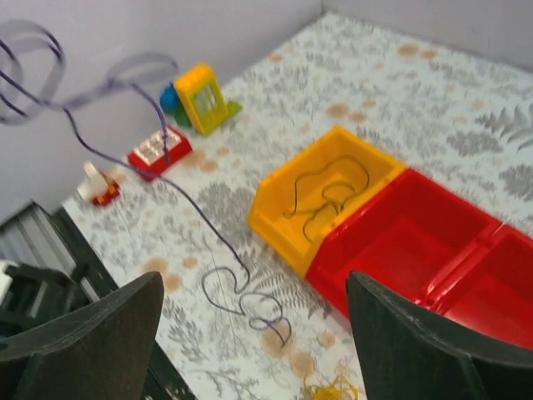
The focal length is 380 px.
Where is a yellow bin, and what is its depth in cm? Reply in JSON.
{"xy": [319, 188], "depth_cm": 54.9}
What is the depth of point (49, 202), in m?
0.713
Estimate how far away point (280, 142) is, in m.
0.636
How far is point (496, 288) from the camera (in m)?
0.422
